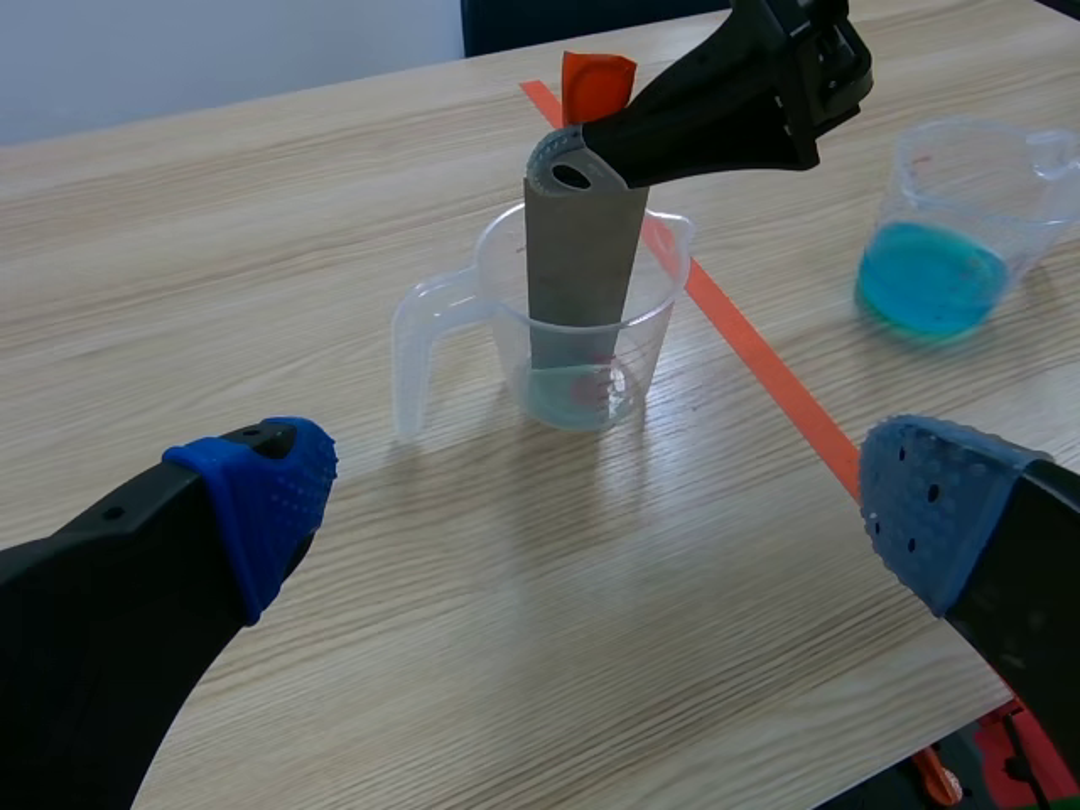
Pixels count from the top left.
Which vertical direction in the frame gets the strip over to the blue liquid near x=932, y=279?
up
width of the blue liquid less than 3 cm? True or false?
False.
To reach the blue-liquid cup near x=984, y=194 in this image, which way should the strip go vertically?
up
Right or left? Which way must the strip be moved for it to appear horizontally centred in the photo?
left
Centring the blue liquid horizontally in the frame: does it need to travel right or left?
left
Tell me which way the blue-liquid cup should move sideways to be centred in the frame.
left
